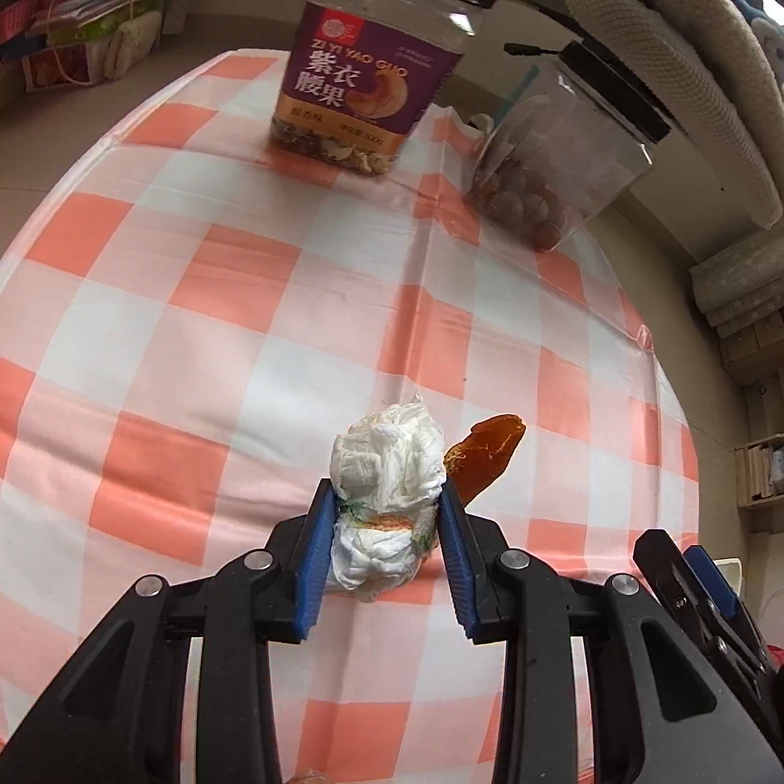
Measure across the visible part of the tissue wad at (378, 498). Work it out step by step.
Real size: about 2.9 cm
Endpoints: (338, 497), (437, 500)
Size in the image = sqrt((437 - 338)^2 + (500 - 497)^2) = 99 px
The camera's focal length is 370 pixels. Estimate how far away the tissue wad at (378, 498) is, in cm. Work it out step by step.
Distance = focal length * real size / size in the image = 370 * 2.9 / 99 = 10.8 cm
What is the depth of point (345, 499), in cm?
10.5
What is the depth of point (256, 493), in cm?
14.9
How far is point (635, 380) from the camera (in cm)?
27.4
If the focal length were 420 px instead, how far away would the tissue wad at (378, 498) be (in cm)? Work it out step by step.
Distance = focal length * real size / size in the image = 420 * 2.9 / 99 = 12.3 cm
